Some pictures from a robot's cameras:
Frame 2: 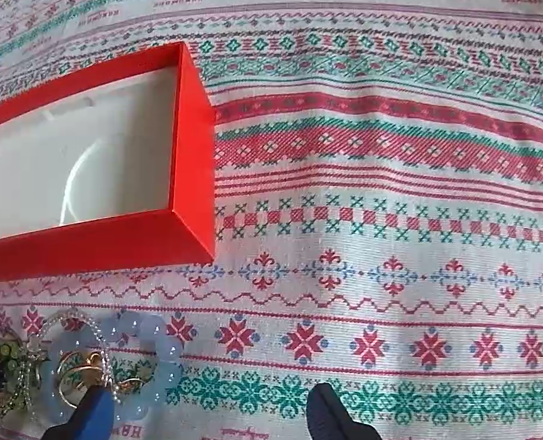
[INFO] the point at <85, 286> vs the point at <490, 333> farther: point at <85, 286>
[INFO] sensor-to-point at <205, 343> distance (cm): 15.0
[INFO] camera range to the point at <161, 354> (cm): 14.9
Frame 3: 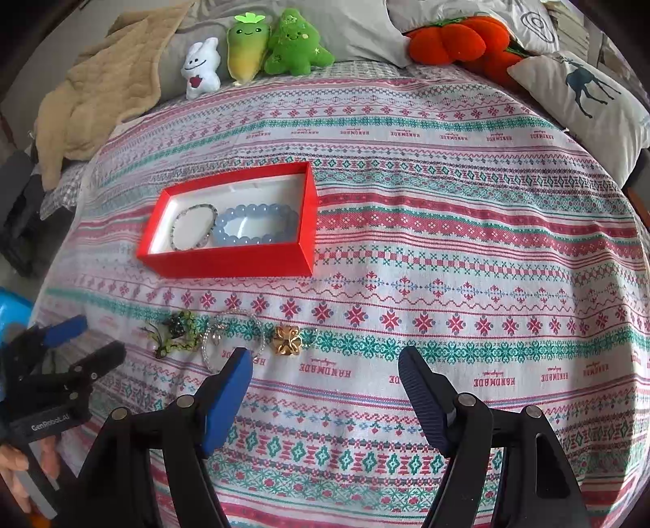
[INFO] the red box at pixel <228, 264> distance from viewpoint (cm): 21.1
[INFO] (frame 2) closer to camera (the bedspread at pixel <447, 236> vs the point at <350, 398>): point at <350, 398>
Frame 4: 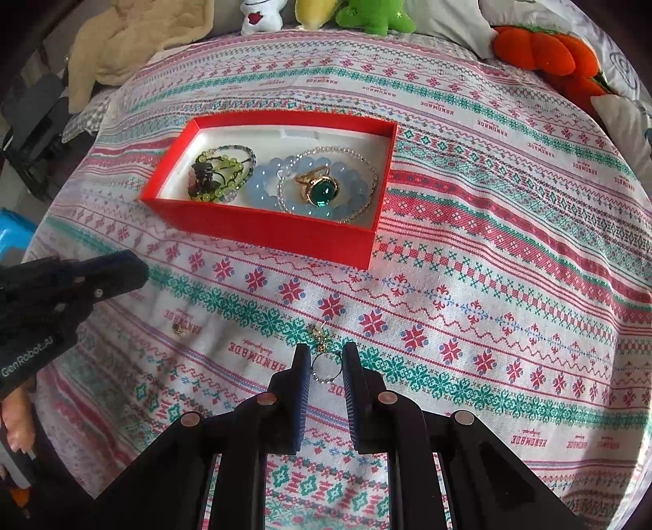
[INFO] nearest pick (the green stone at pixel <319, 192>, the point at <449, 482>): point at <449, 482>
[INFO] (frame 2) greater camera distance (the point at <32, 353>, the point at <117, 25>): point at <117, 25>
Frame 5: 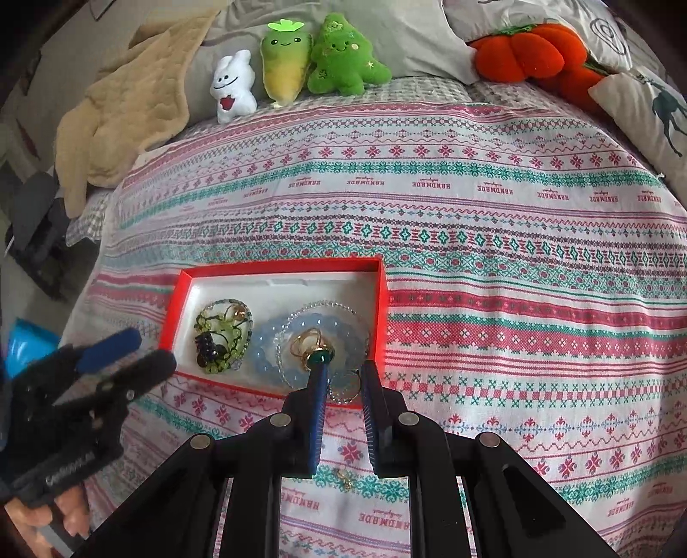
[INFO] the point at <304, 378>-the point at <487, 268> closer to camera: point at <304, 378>
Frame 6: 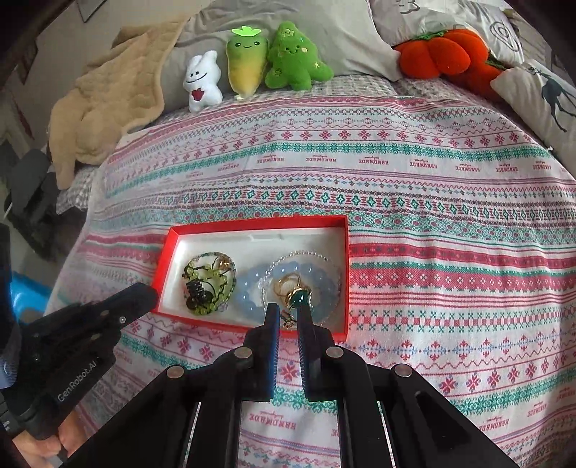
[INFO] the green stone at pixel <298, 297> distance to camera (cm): 15.9
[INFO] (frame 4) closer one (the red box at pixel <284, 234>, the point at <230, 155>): red box at pixel <284, 234>
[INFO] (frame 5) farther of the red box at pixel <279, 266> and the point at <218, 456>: red box at pixel <279, 266>
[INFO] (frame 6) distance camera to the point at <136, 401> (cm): 4.7
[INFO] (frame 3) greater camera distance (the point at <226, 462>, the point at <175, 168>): point at <175, 168>
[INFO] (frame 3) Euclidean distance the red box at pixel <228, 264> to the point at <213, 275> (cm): 3.4
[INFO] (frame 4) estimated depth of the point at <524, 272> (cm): 15.7
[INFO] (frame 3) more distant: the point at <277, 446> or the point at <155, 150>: point at <155, 150>
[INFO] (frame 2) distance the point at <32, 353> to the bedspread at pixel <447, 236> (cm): 21.7
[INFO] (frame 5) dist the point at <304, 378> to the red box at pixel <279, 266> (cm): 8.2
